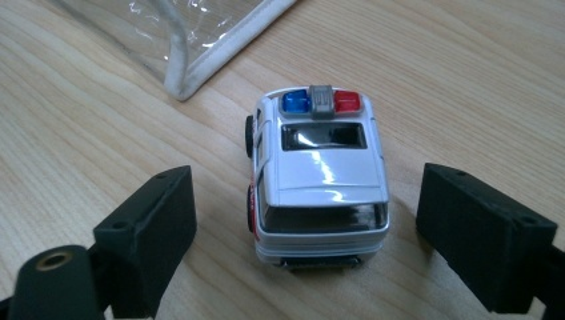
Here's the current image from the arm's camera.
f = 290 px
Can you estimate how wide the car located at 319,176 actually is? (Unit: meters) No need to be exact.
0.04m.
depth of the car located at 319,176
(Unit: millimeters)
77mm.
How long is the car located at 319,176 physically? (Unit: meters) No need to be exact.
0.05m.
